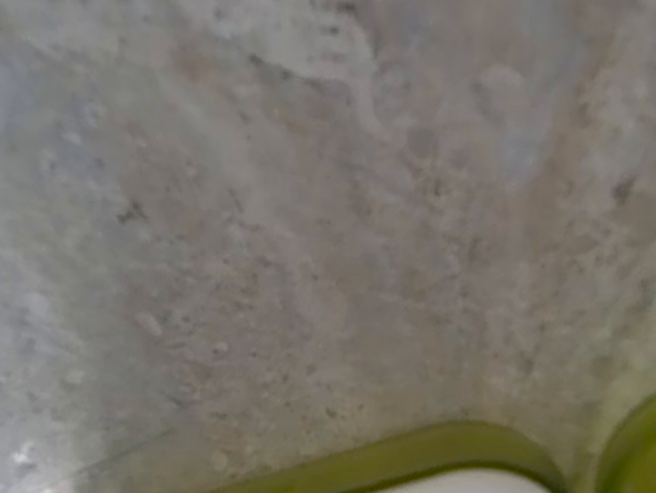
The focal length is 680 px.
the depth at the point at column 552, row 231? 7.9 cm.
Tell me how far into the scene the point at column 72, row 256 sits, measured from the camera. 8.3 cm.
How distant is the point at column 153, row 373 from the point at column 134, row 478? 1.5 cm.
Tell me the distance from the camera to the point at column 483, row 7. 7.4 cm.
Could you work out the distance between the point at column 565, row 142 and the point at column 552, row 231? 1.0 cm.
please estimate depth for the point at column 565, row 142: 7.7 cm.
